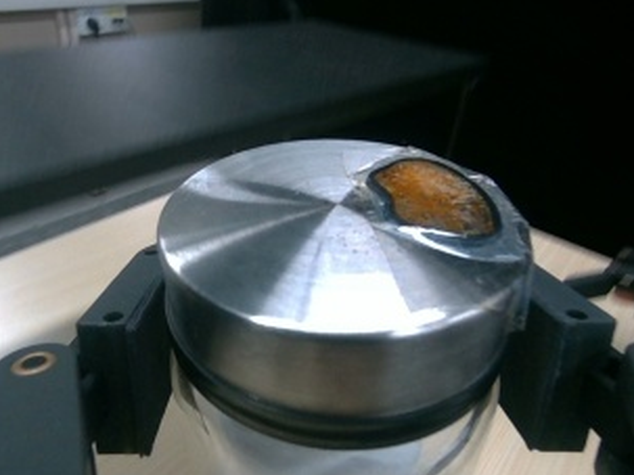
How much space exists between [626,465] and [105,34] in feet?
5.677

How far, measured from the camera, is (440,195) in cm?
8.3

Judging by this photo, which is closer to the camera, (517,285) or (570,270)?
(517,285)

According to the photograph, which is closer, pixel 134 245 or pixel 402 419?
pixel 402 419

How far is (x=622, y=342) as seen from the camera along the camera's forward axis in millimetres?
474

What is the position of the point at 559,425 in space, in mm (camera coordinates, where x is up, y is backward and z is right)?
(-31, -78, 40)

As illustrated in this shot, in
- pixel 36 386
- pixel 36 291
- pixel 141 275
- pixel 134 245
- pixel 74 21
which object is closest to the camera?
pixel 36 386

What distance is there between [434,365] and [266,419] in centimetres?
2.5

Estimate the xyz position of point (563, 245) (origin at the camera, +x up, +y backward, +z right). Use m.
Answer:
(-0.011, -0.625, 0.327)

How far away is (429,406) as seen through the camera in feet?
0.220

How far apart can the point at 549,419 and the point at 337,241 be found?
0.152 feet

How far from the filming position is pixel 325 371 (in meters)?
0.060

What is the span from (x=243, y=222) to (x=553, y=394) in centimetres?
5.8

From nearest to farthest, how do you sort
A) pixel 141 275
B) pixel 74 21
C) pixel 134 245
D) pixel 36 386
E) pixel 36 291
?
pixel 36 386 → pixel 141 275 → pixel 36 291 → pixel 134 245 → pixel 74 21

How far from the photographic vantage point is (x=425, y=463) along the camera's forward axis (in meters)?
0.073

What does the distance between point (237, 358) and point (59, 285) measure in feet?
1.506

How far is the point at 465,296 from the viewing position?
64 millimetres

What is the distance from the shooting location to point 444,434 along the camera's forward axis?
0.237ft

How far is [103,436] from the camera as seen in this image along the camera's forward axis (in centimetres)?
7.2

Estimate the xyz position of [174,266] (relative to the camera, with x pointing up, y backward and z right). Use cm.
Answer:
(-0.4, -6.8, -2.2)

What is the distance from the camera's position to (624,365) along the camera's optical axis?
0.068 m

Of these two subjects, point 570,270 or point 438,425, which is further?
point 570,270
